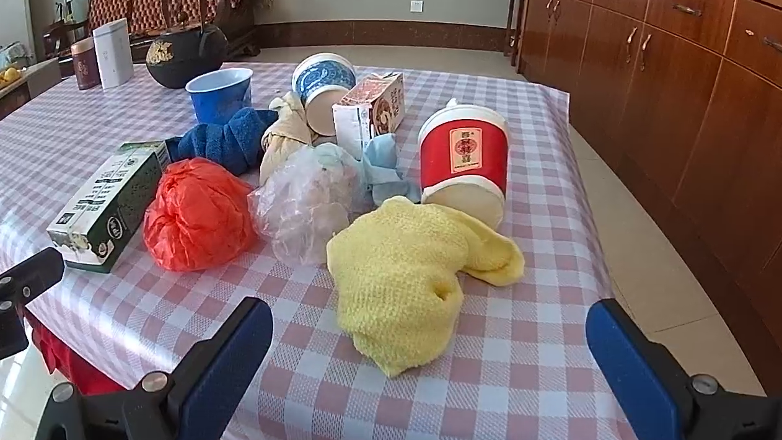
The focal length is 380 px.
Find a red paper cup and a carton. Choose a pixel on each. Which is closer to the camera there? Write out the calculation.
Red paper cup: pixel (463, 142), depth ≈ 24.6 cm
Carton: pixel (370, 109), depth ≈ 30.9 cm
Compare the depths: 24.6 < 30.9
Closer to the camera: red paper cup
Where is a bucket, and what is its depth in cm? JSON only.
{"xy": [325, 75], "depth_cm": 35.9}
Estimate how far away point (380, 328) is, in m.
0.15
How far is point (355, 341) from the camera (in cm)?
16.7
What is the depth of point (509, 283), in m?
0.21
